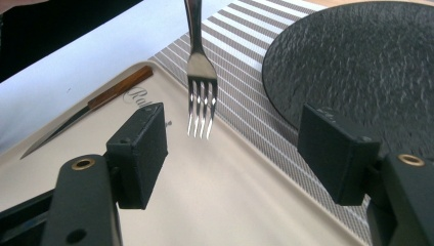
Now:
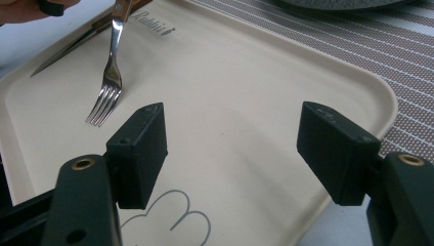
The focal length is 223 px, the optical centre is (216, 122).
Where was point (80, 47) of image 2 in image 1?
[73, 127]
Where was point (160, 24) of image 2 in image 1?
hidden
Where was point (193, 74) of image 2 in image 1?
[184, 199]
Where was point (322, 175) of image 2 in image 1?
on the gripper
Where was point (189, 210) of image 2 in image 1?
out of view
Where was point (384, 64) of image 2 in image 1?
hidden
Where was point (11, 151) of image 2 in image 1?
out of view
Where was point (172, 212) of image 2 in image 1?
out of view
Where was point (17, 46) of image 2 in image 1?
[15, 111]
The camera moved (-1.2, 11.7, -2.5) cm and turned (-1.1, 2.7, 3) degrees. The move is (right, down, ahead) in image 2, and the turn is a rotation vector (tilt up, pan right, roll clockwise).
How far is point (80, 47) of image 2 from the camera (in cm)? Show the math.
In image 1: (73, 127)
Lens distortion: small
With the camera's turn undone = (73, 127) rotated by (1.1, -2.7, -3) degrees = (58, 131)
Parallax in y = 131 - 47 = 84 px
Pixels from centre = 131 - 122 = 9 px
Depth = (focal length × move down - pixels from centre × move ahead) / parallax = (223 × 11.7 - 9 × (-2.5)) / 84 = (2609.1 - (-22.5)) / 84 = 2631.6 / 84 = 31.3 cm
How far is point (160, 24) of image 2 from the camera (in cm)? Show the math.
In image 1: hidden, so can't triangulate
Depth ≈ 29.7 cm
